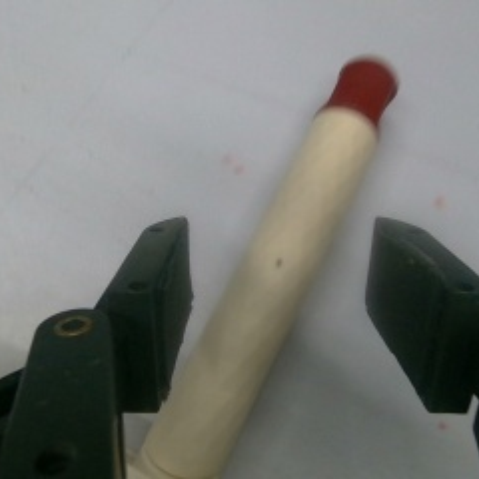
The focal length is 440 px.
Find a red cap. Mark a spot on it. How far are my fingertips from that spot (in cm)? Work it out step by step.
Where the fingertips would meet: pixel (279, 264), depth ≈ 11.2 cm
Red cap: pixel (362, 90), depth ≈ 14.5 cm
Forward = object depth - fingertip depth = 14.5 - 11.2 = 3.3 cm
Right of the fingertips ≈ 3.1 cm
Down from the fingertips ≈ -5.6 cm
Distance = √(forward² + right² + down²) = √(3.3² + 3.1² + (-5.6)²) = 7.2 cm
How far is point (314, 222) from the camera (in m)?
0.132
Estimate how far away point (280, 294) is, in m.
0.124
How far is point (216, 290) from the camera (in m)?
0.136
